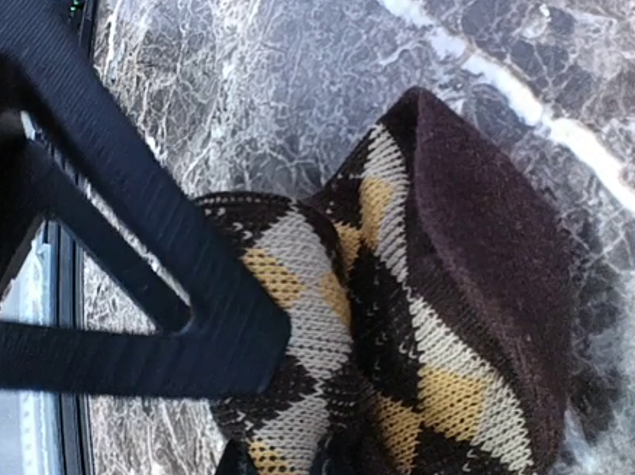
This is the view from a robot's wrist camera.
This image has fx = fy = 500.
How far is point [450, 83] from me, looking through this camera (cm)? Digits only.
11
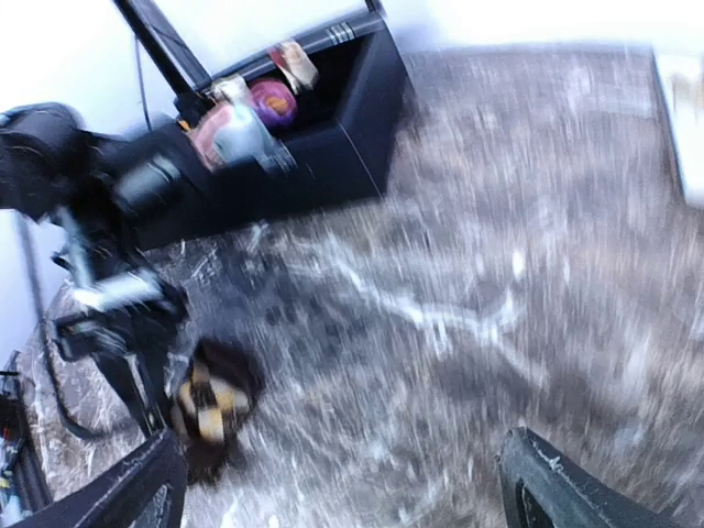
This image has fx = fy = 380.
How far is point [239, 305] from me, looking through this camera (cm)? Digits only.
31
